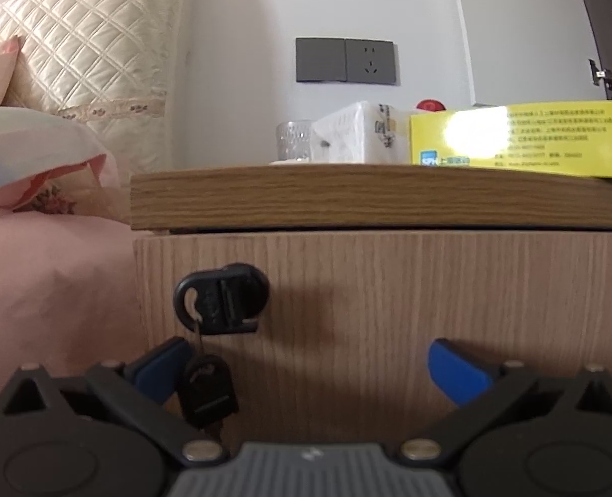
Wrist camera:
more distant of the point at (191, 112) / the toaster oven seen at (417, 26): Not visible.
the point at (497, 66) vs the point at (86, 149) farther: The point at (497, 66).
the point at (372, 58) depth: 22.7 in.
